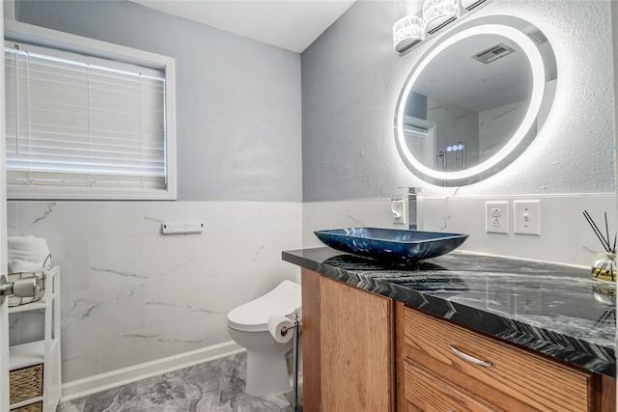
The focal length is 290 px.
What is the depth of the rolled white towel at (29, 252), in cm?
135.6
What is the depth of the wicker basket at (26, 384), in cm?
129.7
